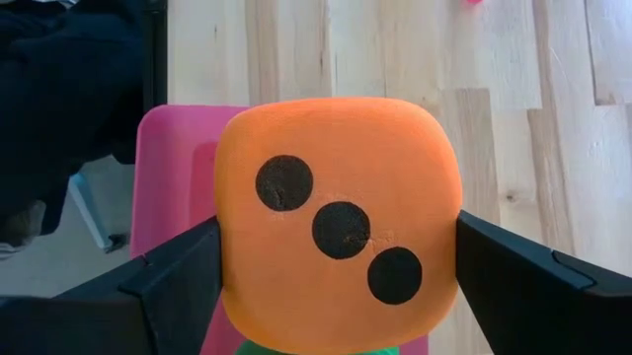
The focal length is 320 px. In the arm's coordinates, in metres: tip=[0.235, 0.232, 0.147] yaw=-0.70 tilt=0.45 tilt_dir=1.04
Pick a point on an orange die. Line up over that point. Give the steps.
Orange die: pixel (339, 234)
Going straight down, the gripper lands at: (345, 229)
Gap right in the image ≈ -0.003 m
Gap up in the image ≈ 0.000 m
Image right, in the arm's axes = (cos(yaw), sin(yaw)) = (cos(-0.70), sin(-0.70)) = (0.765, -0.644)
Image up, in the arm's axes = (-sin(yaw), cos(yaw)) = (0.644, 0.765)
Move = gap right * image right + gap up * image up = -0.003 * (0.765, -0.644) + 0.000 * (0.644, 0.765) = (-0.002, 0.002) m
Goal = tip + move = (0.235, 0.232) + (-0.002, 0.002) = (0.233, 0.234) m
Distance to move = sqrt((-0.002)^2 + 0.002^2) = 0.003 m
Lined up already (within 0.02 m)? 0.003 < 0.02, so yes
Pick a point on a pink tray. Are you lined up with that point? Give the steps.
Pink tray: pixel (178, 177)
Going straight down, the gripper lands at: (345, 229)
Gap right in the image ≈ -0.126 m
Gap up in the image ≈ 0.027 m
Image right, in the arm's axes = (cos(yaw), sin(yaw)) = (cos(-0.70), sin(-0.70)) = (0.765, -0.644)
Image up, in the arm's axes = (-sin(yaw), cos(yaw)) = (0.644, 0.765)
Move = gap right * image right + gap up * image up = -0.126 * (0.765, -0.644) + 0.027 * (0.644, 0.765) = (-0.079, 0.102) m
Goal = tip + move = (0.235, 0.232) + (-0.079, 0.102) = (0.156, 0.334) m
Distance to move = sqrt((-0.079)^2 + 0.102^2) = 0.129 m
Lined up (within 0.02 m)? 0.129 >= 0.02, so no
